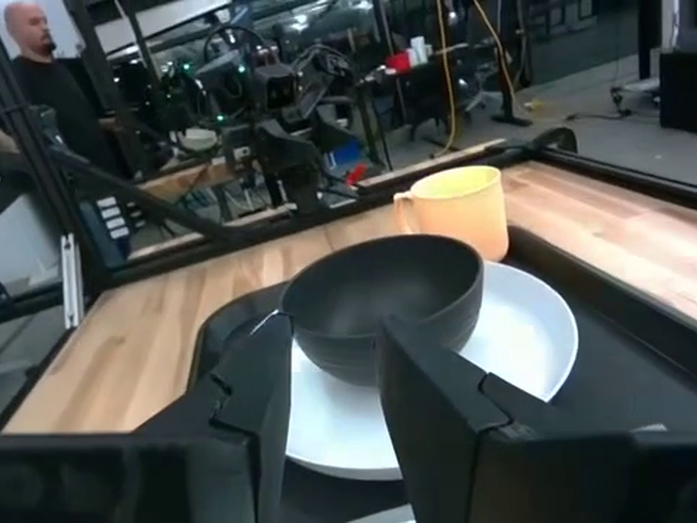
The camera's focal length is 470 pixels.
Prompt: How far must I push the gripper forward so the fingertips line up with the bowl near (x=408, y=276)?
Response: In the pointing direction, the distance still to close between the jaws and the bowl near (x=408, y=276) is 27.5cm.

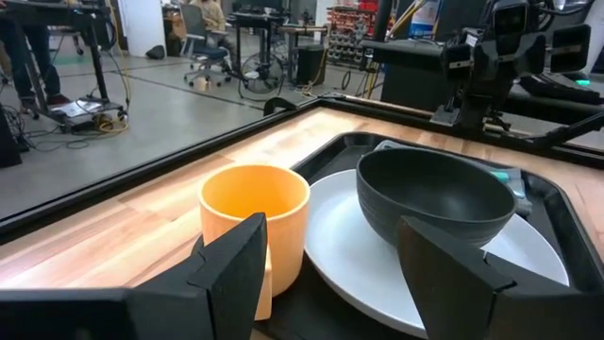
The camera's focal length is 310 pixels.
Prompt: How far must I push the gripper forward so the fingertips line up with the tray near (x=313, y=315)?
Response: In the pointing direction, the distance still to close between the jaws and the tray near (x=313, y=315) is 8.8cm.

